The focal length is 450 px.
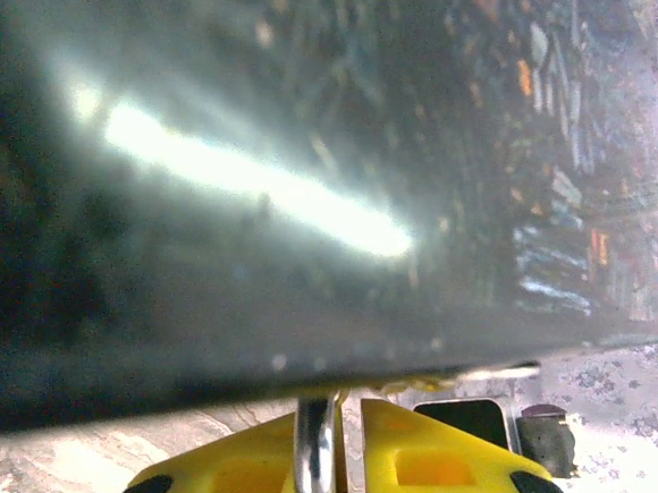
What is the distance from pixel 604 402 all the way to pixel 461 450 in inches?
27.10

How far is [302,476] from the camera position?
0.195 ft

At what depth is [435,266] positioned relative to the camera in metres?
0.06

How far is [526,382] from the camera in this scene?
2.232 feet

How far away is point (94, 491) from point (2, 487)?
22 mm

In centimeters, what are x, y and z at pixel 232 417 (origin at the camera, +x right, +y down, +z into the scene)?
(-3.4, 5.9, 15.2)

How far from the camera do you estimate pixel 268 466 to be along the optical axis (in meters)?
0.07

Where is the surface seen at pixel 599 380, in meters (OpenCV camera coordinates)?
(0.392, 0.194, 0.634)

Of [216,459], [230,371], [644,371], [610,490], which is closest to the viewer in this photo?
[230,371]

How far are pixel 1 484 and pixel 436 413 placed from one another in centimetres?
15.4

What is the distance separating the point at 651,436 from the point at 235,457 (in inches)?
27.73

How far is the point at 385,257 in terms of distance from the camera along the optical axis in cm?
5.5

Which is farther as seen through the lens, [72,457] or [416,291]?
[72,457]

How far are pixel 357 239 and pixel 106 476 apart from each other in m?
0.10

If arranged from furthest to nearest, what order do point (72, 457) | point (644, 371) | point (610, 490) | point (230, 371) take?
point (644, 371) → point (610, 490) → point (72, 457) → point (230, 371)

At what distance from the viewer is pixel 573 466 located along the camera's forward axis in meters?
0.17

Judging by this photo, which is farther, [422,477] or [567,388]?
[567,388]

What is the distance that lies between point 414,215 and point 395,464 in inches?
1.53

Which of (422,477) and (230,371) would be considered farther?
(422,477)

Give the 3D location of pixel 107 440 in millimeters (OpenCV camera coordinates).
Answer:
(-58, 50, 113)

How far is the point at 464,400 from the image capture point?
0.618 ft

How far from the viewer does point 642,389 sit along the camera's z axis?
60.4 cm

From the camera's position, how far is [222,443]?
70 mm
